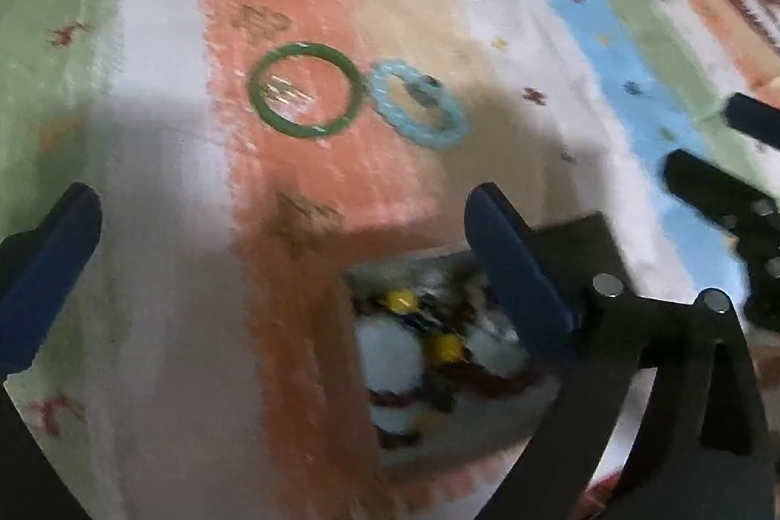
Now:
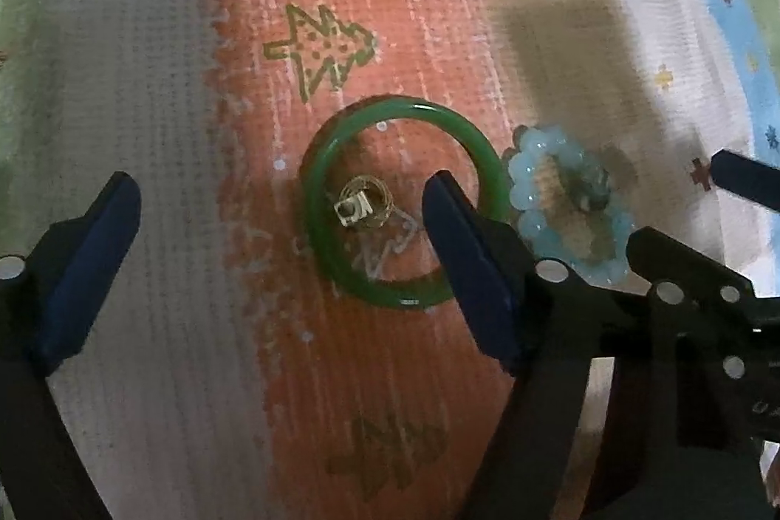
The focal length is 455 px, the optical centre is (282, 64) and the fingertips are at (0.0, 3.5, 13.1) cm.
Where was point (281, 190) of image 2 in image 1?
[239, 83]
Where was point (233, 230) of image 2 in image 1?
[213, 99]
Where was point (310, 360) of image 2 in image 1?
[253, 159]
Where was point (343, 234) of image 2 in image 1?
[270, 102]
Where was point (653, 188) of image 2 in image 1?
[484, 98]
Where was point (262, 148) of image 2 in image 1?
[229, 65]
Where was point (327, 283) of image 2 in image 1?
[262, 123]
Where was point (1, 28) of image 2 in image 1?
[88, 14]
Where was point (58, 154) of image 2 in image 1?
[124, 69]
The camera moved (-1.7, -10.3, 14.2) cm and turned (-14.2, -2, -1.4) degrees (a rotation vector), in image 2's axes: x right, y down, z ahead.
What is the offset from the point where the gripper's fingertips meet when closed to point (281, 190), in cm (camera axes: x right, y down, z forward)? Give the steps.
In image 1: (239, 83)
Lens distortion: small
Without the rotation = (239, 83) rotated by (14.2, 2, 1.4) degrees = (255, -32)
Disparity in y = -32 - 190 = -222 px
Pixels from centre = -32 - 64 = -96 px
Depth = (focal length × move down - pixels from centre × move ahead) / disparity = (455 × (-10.3) - (-96) × 14.2) / (-222) = (-4686.5 - (-1363.2)) / (-222) = -3323.3 / (-222) = 15.0 cm
Right of the camera = (x - centre x) × depth / focal length = (281 - 282) × 15.0 / 455 = 0.0 cm
Down from the camera = (y - centre y) × depth / focal length = (190 - 64) × 15.0 / 455 = 4.2 cm
Offset = (right, down, depth) - fingertips = (0.0, 4.2, 15.0) - (0.0, 3.5, 13.1) = (0.0, 0.7, 1.9) cm
Between the fingers? no
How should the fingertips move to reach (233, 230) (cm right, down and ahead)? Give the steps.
In image 1: (213, 99)
Lens distortion: small
Without the rotation = (213, 99) rotated by (14.2, 2, 1.4) degrees = (229, -16)
Disparity in y = -16 - 230 = -246 px
Pixels from centre = -16 - 64 = -80 px
Depth = (focal length × move down - pixels from centre × move ahead) / disparity = (455 × (-10.3) - (-80) × 14.2) / (-246) = (-4686.5 - (-1136)) / (-246) = -3550.5 / (-246) = 14.4 cm
Right of the camera ≈ -1.6 cm
Down from the camera ≈ 5.5 cm
Offset = (right, down, depth) - fingertips = (-1.6, 5.5, 14.4) - (0.0, 3.5, 13.1) = (-1.6, 2.0, 1.3) cm
Between the fingers? no
